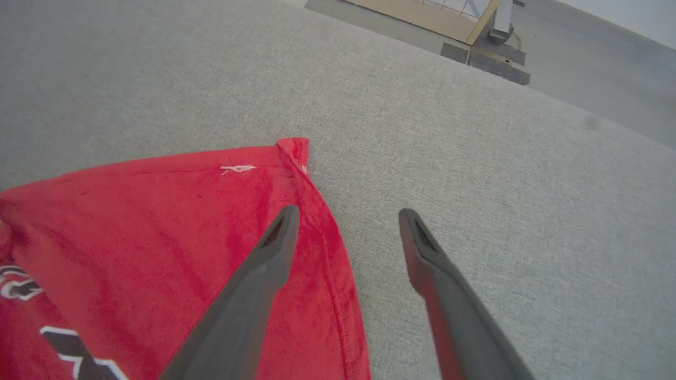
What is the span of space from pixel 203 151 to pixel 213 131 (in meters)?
0.019

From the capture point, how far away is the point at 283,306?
0.169 m

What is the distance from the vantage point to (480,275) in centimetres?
18.7

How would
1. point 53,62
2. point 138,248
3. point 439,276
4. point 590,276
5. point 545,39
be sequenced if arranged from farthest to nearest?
point 545,39 > point 53,62 > point 590,276 > point 138,248 > point 439,276

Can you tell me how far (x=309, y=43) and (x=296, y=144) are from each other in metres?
0.113

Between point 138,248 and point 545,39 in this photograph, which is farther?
point 545,39

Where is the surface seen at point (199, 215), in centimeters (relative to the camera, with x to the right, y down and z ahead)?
(-9.8, 1.9, 18.2)

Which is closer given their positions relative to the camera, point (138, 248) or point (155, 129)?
point (138, 248)

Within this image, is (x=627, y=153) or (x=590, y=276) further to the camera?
(x=627, y=153)

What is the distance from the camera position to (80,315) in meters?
0.148

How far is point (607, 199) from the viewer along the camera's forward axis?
21.6 centimetres

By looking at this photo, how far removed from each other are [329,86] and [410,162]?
98 millimetres

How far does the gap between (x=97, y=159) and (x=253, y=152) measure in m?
0.122

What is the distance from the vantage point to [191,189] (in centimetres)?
18.7

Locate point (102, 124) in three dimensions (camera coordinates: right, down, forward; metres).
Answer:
(-0.191, -0.052, 0.203)

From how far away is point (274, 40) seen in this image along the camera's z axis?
244mm

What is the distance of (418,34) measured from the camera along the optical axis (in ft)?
2.368

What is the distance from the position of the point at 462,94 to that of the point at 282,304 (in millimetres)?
235

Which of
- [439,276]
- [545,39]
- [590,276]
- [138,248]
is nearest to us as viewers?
[439,276]

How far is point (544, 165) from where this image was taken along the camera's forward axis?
8.71 inches

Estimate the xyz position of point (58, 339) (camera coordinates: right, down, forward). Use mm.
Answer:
(-165, 89, 142)

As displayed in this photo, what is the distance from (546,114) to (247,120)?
27.5 centimetres

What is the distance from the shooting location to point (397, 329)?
17.3cm
